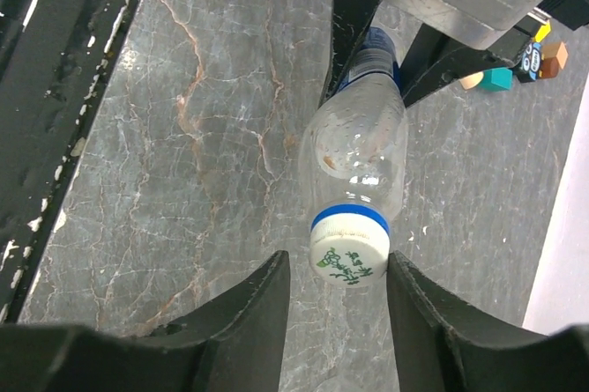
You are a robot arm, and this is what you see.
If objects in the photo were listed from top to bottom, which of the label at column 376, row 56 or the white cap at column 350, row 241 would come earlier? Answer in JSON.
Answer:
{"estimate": "the label"}
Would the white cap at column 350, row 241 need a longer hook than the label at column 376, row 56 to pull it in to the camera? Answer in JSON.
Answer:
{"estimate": "no"}
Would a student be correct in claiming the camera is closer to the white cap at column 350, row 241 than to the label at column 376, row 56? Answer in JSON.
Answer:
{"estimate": "yes"}
